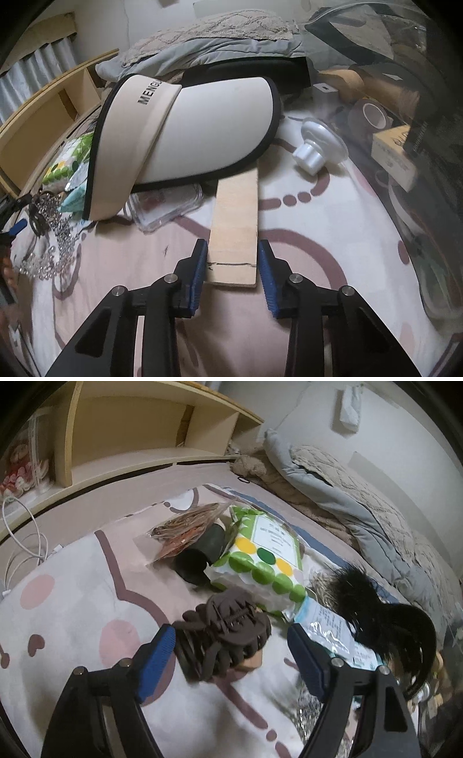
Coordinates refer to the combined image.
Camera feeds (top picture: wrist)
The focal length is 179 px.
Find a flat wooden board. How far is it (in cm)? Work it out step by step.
Pixel: (236, 229)
Edges: (211, 226), (257, 227)
Span in the image = sqrt((257 - 211)^2 + (227 - 226)^2) = 46 px
Real span ≈ 3.3 cm
Distance = focal length * real span / span in the image = 179 * 3.3 / 46 = 12.8 cm
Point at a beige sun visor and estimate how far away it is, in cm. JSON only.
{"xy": [184, 130], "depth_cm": 13.9}
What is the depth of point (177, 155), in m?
0.141
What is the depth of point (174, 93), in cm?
14.5
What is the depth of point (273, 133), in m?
0.145
